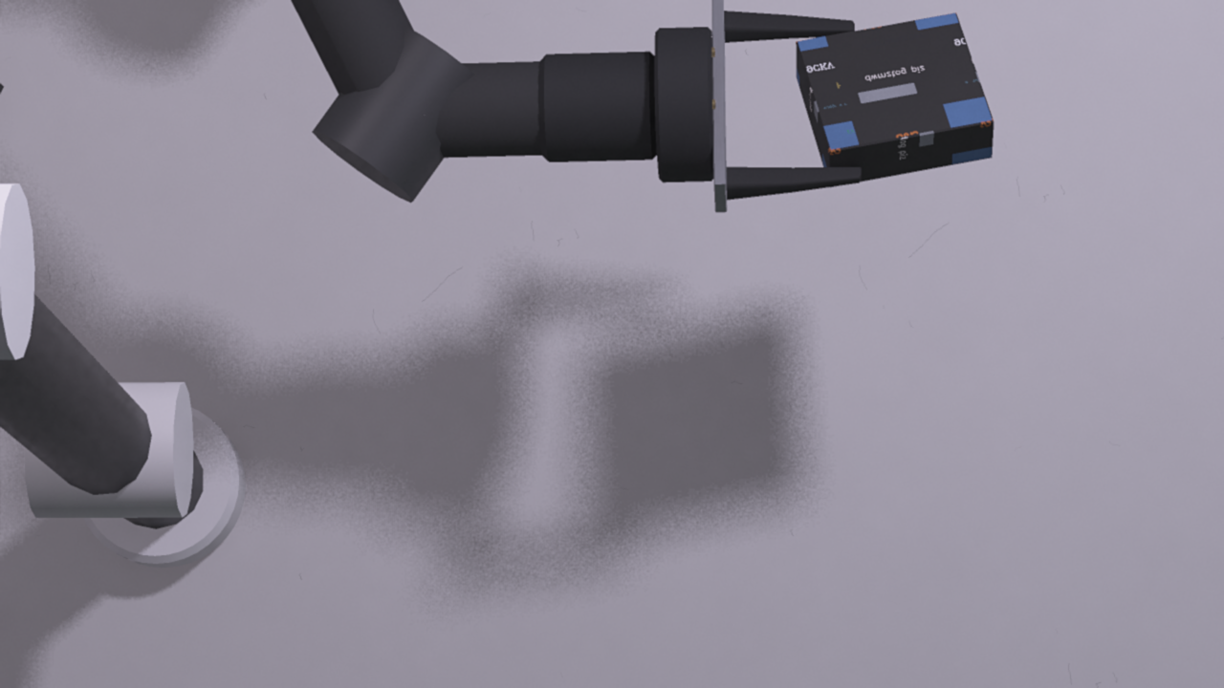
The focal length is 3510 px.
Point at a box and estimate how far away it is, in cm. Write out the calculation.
Pixel: (895, 97)
Edge pixels: (808, 115), (980, 83)
Span in pixels = √((980 - 808)² + (115 - 83)²) = 175 px
Actual span ≈ 8.6 cm
Depth = focal length × actual span / span in pixels = 3510 × 8.6 / 175 = 172.5 cm
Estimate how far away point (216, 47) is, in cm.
203.1
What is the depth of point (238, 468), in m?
1.965
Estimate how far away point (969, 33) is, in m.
2.019
